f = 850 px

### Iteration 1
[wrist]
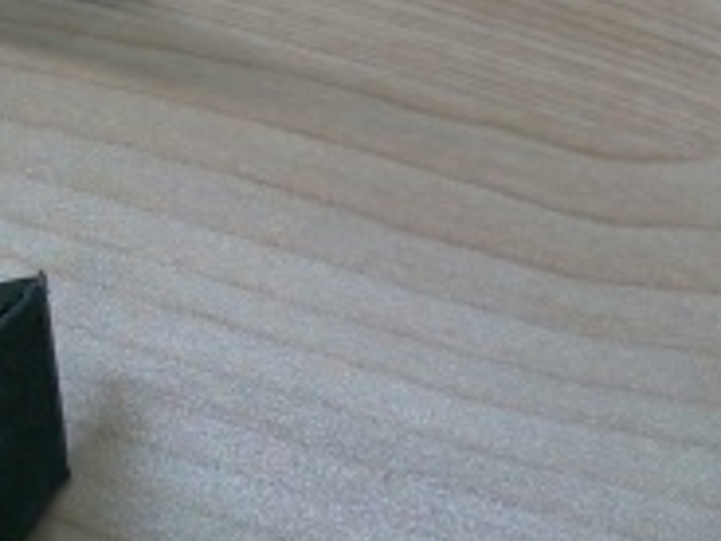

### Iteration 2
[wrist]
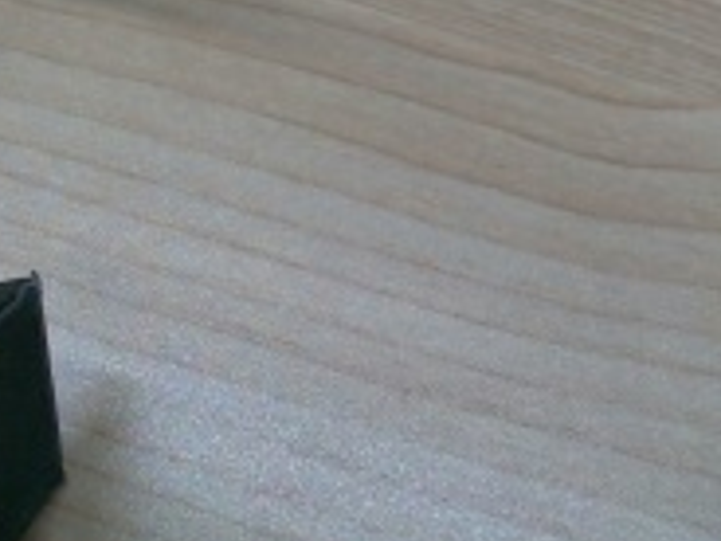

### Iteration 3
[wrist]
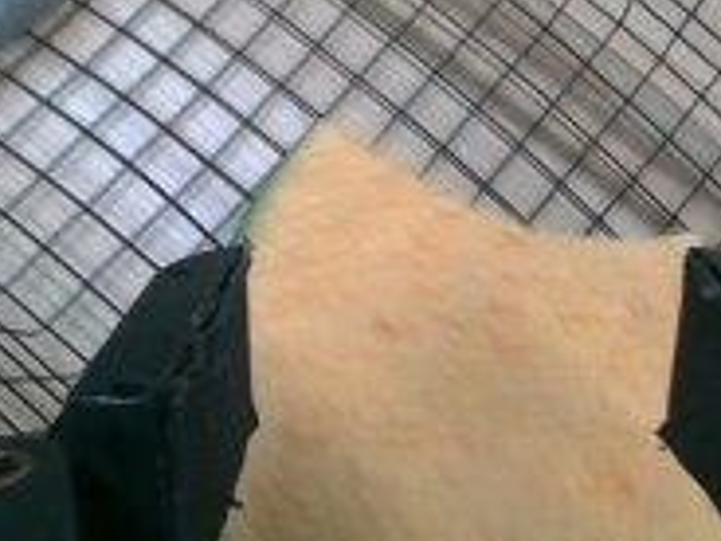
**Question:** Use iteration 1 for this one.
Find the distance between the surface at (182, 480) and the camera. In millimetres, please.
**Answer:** 97 mm

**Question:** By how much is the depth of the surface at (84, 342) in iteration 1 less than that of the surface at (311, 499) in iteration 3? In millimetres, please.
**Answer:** 27 mm

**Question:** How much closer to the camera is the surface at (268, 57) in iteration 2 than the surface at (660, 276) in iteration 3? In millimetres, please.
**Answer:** 23 mm

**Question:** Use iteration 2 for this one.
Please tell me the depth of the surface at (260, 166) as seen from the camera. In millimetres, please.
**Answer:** 115 mm

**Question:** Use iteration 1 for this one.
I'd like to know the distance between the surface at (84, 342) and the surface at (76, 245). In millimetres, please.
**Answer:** 14 mm

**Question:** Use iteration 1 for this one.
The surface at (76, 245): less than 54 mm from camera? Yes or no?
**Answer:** no

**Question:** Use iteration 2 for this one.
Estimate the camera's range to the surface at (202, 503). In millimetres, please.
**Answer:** 96 mm

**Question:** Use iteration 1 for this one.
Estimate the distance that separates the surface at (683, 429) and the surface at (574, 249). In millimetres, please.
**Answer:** 26 mm

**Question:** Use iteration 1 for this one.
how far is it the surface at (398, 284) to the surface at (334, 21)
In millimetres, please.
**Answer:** 44 mm

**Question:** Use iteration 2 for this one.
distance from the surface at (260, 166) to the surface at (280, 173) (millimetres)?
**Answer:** 3 mm

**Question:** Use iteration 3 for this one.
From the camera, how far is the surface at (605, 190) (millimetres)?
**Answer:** 197 mm

